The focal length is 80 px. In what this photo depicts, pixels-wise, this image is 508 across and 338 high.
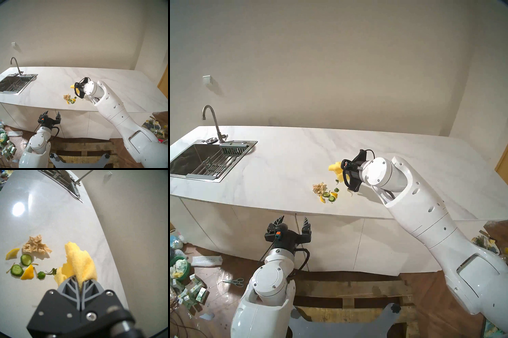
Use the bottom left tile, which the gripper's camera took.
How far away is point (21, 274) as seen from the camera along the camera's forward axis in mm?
169

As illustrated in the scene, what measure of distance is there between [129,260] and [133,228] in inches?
12.89

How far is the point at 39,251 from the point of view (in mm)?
221

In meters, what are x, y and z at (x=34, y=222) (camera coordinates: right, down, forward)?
(-0.160, -0.102, 0.249)

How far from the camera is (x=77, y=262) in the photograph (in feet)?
0.342

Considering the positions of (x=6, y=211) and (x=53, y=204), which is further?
(x=53, y=204)

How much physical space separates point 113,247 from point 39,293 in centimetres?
87.6

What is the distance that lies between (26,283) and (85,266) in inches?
6.38

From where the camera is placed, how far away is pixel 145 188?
0.687m

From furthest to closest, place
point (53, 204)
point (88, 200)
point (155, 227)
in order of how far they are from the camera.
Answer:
point (88, 200) → point (155, 227) → point (53, 204)

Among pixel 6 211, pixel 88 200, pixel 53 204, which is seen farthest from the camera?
pixel 88 200

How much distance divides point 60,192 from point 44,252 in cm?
43.9

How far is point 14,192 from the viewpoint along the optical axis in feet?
0.691

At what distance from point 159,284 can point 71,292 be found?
958mm

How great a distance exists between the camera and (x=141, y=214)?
0.747 metres

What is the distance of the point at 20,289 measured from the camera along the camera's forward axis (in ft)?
0.523

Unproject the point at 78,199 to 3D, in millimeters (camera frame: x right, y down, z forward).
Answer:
(-47, -449, 639)

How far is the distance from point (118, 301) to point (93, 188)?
141.6 cm

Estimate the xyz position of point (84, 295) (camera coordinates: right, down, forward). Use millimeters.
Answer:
(1, 38, 73)

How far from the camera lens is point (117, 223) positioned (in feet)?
2.937

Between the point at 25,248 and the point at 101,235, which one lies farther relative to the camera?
the point at 101,235

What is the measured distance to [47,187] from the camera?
372 millimetres

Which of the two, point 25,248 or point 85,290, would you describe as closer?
point 85,290
